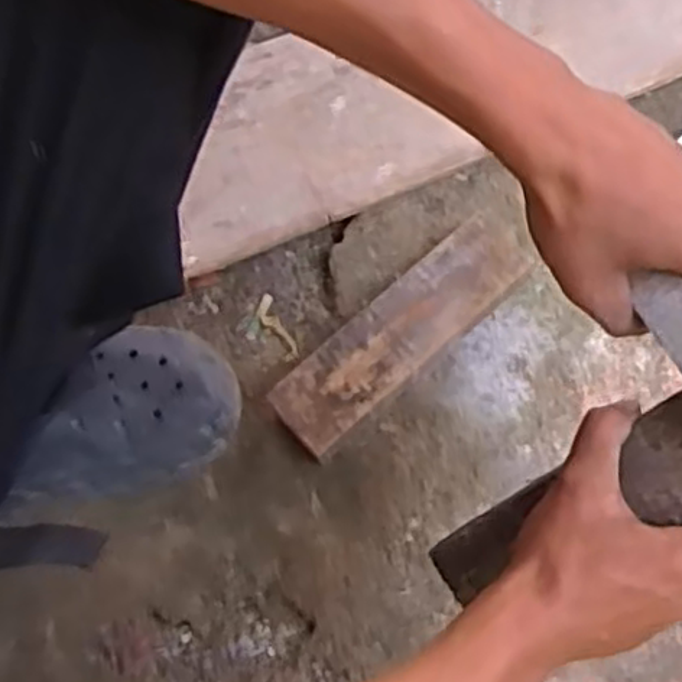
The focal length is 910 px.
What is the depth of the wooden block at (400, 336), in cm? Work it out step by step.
Edge pixels: (287, 431), (521, 229)
Real size ≈ 23.8 cm
Size in pixels = sqrt((521 - 287)^2 + (431 - 229)^2) = 309 px
Depth = focal length * real size / size in pixels = 910 * 23.8 / 309 = 70.1 cm
